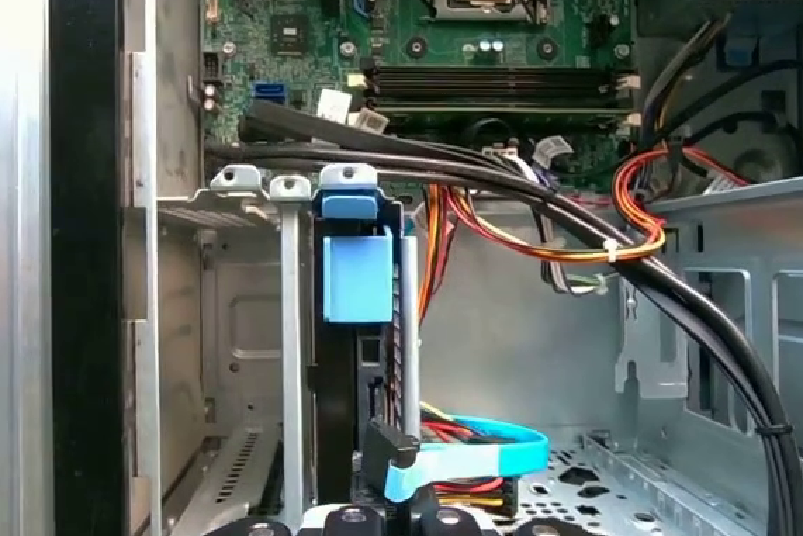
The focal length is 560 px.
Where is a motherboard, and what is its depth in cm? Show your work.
Position in the image: (474, 27)
Edges: (203, 42), (633, 42)
Apparent size = 633 − 203 = 430 px
Actual size ≈ 24.5 cm
Depth = focal length × actual size ÷ apparent size = 560 × 24.5 ÷ 430 = 31.9 cm
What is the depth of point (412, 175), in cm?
24.1
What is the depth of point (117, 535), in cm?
15.0
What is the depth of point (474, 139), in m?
0.291
